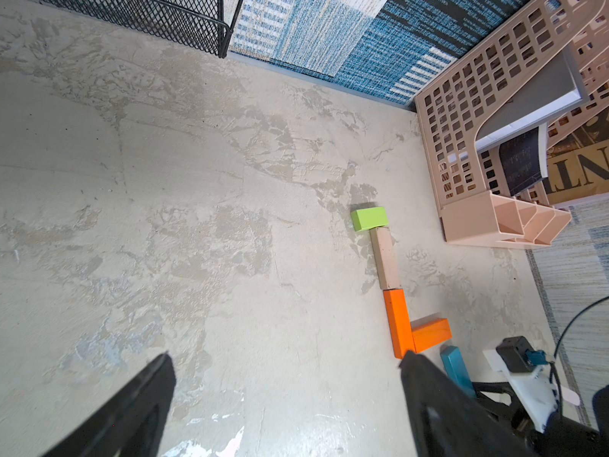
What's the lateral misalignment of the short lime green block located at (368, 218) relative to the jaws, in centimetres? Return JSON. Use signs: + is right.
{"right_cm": 10.8}
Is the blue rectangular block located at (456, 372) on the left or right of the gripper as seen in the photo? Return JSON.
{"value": "right"}
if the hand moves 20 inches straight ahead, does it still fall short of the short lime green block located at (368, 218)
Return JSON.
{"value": false}
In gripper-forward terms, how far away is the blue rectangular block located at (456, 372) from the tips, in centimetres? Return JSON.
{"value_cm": 19.9}
